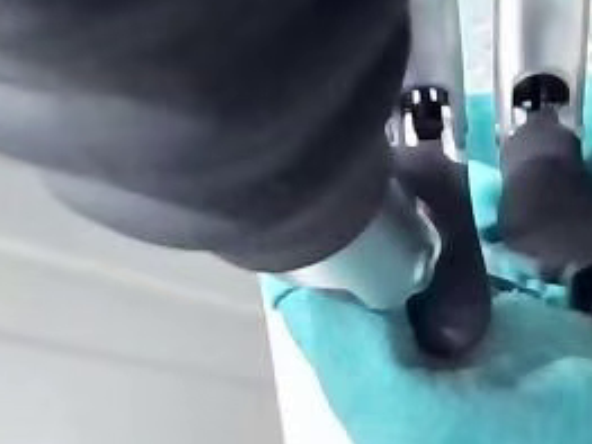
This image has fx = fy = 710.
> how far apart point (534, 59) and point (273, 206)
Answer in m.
0.073
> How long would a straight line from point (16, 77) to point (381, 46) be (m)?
0.031
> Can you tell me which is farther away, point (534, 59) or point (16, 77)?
point (534, 59)
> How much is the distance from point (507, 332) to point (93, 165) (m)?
0.069
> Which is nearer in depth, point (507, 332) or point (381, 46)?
point (381, 46)
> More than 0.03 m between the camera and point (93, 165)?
yes
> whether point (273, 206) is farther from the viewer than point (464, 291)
no
